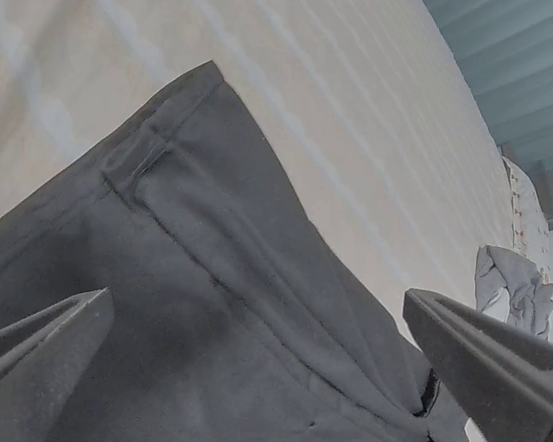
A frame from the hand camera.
### Where along the depth axis is the spot at pixel (382, 247), counting from the camera? In centimetres, please.
The spot at pixel (382, 247) sits 34.0 centimetres from the camera.

### How far from the camera would you say the spot at pixel (102, 213) is? In centimetres, please.
The range from the camera to the spot at pixel (102, 213) is 14.6 centimetres.

### For this image, is the camera closer to the spot at pixel (540, 234) or not, when compared with the spot at pixel (449, 154)? Write 1 for yes and 0 for no.
0

